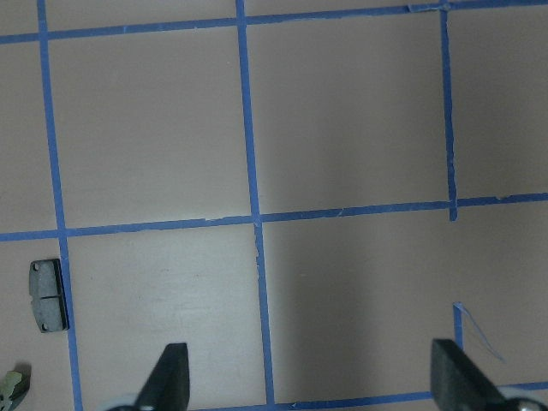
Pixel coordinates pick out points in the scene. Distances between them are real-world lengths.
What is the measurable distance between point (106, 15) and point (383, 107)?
1.145ft

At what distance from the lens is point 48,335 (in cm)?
48.8

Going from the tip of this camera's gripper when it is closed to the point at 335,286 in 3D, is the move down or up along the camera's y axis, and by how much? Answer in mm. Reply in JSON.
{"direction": "down", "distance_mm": 40}

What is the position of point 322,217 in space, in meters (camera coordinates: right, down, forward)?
(0.056, 0.013, 0.486)

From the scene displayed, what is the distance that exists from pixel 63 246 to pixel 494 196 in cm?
53.1

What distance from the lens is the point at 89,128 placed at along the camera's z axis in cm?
47.9

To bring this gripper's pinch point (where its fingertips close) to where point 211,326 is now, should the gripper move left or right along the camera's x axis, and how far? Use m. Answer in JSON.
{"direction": "left", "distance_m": 0.093}

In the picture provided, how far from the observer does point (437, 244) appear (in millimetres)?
489

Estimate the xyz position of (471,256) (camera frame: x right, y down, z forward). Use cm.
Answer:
(24.1, 6.1, 49.0)

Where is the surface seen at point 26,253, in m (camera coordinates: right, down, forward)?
(-0.304, 0.057, 0.484)

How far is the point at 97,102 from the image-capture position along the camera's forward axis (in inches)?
18.79

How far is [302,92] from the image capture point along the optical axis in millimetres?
479

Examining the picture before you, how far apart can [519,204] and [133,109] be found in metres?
0.485

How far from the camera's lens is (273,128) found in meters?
0.481

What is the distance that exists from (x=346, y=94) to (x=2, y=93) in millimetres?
413

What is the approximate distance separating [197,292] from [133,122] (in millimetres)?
221

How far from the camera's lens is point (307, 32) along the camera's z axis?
0.476m

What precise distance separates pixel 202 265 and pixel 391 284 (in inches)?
9.22

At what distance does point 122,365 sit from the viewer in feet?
1.613

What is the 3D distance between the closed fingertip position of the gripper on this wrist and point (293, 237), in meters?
0.327

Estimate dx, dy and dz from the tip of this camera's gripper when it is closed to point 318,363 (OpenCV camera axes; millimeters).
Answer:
(40, 137, 334)

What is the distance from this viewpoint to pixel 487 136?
48.4 cm
